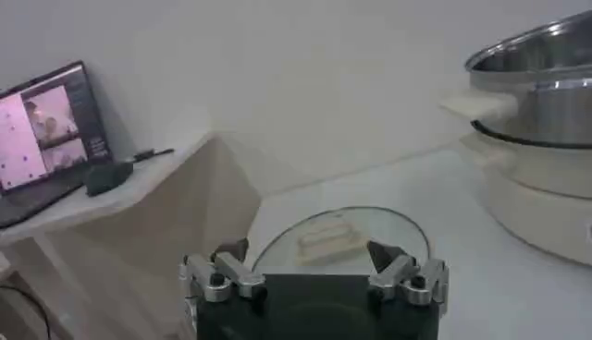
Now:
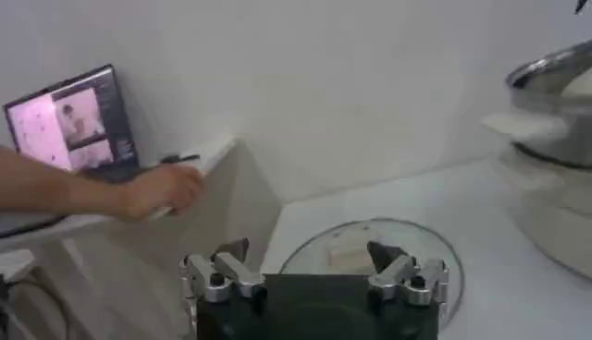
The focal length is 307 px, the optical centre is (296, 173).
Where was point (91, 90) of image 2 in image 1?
[61, 88]
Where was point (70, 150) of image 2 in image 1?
[43, 149]
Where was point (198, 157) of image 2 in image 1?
[172, 151]
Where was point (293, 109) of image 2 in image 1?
[268, 101]
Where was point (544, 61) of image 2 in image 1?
[501, 45]
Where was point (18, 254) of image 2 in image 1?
out of view
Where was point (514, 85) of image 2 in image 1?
[473, 68]
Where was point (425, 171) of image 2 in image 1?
[401, 159]
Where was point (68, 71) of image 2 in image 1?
[36, 69]
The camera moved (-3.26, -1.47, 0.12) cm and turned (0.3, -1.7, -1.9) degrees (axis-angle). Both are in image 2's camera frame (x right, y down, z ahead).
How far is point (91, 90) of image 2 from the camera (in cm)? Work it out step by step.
Same point in image 1: (61, 88)
Lens distortion: small
Without the rotation = (61, 88) rotated by (-0.3, 1.7, 1.9) degrees = (78, 84)
Shift in x = 78 - 91 = -13 px
Pixels from centre = 78 - 296 = -218 px
Depth = (focal length * move right - pixels from centre * move ahead) / shift = (307 * (-3.26) - (-218) * 0.12) / (-13) = (-1000.82 - (-26.16)) / (-13) = -974.66 / (-13) = 75.0 cm
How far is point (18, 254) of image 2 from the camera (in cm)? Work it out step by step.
Same point in image 1: out of view, so can't triangulate
Depth ≈ 109.1 cm
